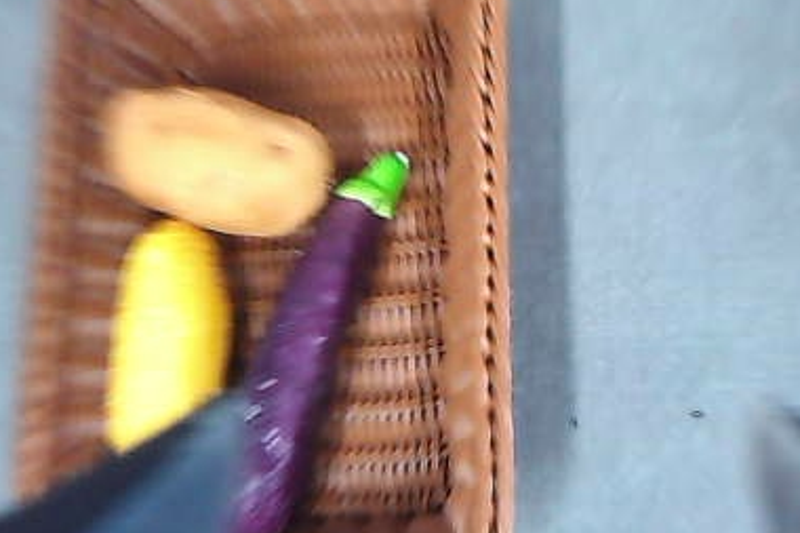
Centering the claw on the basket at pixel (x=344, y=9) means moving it 77 millimetres to the left and 10 millimetres up.
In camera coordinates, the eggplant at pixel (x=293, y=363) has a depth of 371 millimetres.
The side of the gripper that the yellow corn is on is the left.
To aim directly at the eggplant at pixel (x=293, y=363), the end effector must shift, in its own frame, down.
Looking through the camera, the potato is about 372 millimetres away.
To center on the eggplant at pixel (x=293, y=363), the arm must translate left.
